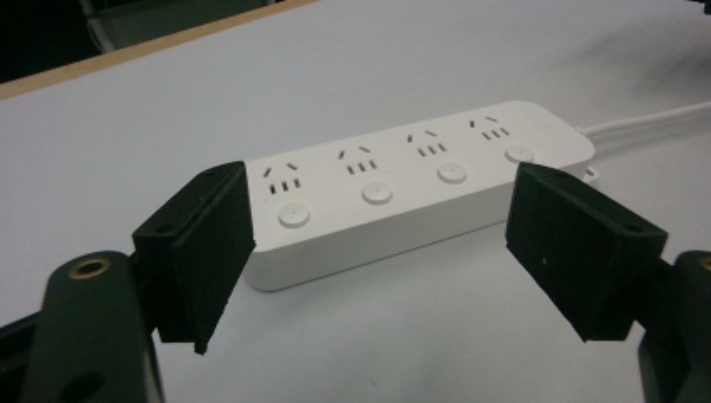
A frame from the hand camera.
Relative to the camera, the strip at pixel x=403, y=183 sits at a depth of 18.8 centimetres.
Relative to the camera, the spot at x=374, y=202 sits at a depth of 17.8 centimetres.
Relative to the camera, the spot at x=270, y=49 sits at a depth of 40.2 centimetres.
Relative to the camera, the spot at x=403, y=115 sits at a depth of 29.1 centimetres.
